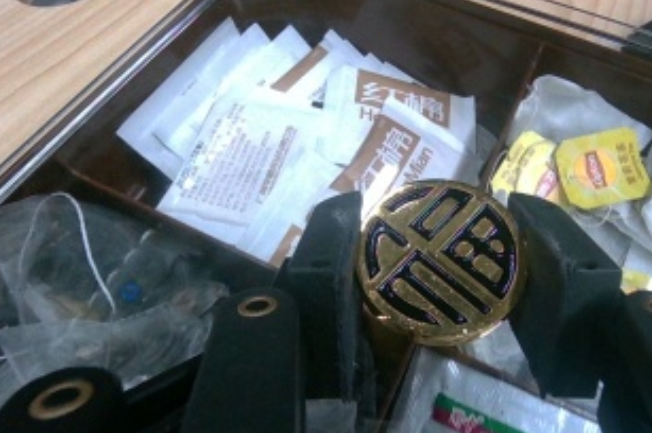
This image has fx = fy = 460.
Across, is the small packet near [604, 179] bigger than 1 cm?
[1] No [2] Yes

2

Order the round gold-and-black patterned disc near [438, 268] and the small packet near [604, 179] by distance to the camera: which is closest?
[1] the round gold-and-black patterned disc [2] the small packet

1

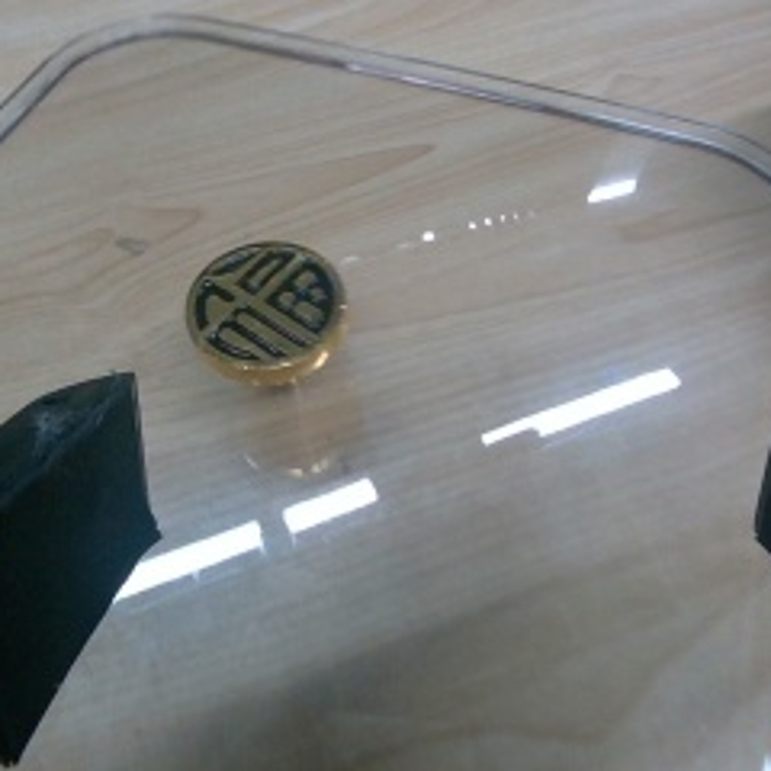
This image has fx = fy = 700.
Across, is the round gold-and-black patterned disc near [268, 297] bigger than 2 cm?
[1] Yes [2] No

1

